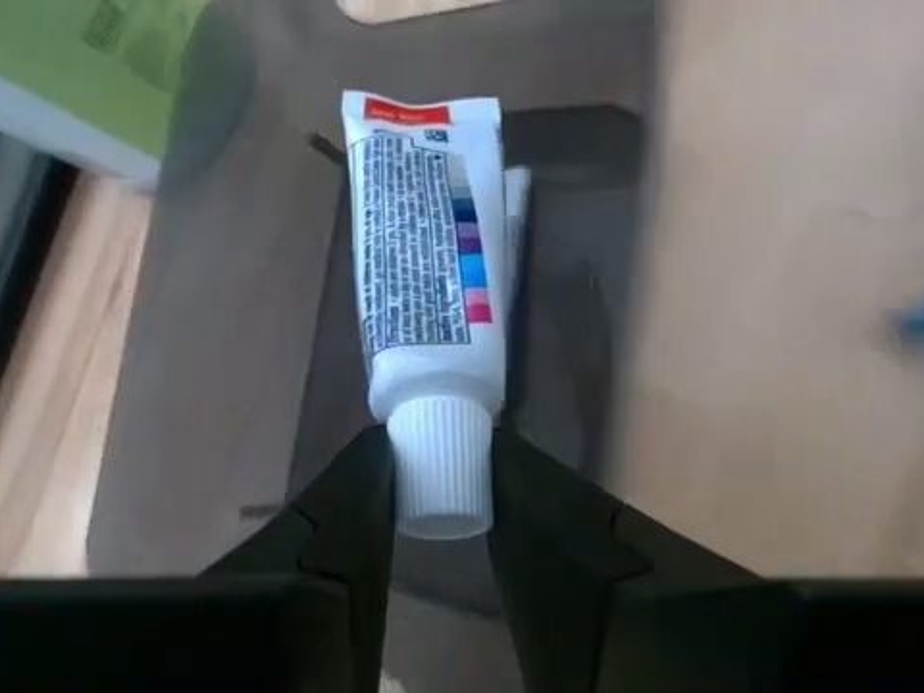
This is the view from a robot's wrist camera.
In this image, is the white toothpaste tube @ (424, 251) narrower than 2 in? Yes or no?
yes
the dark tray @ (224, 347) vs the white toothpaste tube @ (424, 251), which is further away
the dark tray
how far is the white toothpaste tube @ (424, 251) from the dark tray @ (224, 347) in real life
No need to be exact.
13 cm
